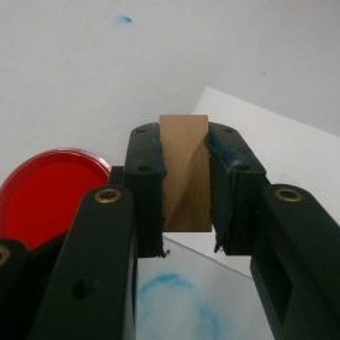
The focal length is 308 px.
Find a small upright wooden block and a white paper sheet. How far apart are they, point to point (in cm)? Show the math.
Small upright wooden block: at (186, 173), depth ~ 10.1 cm
White paper sheet: at (326, 170), depth ~ 18.0 cm
Gap in the image plane ~ 8.8 cm
Depth gap = 18.0 - 10.1 = 7.9 cm
Straight-line distance = sqrt(gap in the image plane**2 + depth gap**2) = sqrt(8.8**2 + 7.9**2) = 11.8 cm
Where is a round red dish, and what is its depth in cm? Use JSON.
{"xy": [47, 192], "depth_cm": 17.6}
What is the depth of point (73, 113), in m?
0.21
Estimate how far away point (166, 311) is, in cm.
16.3
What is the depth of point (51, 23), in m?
0.23
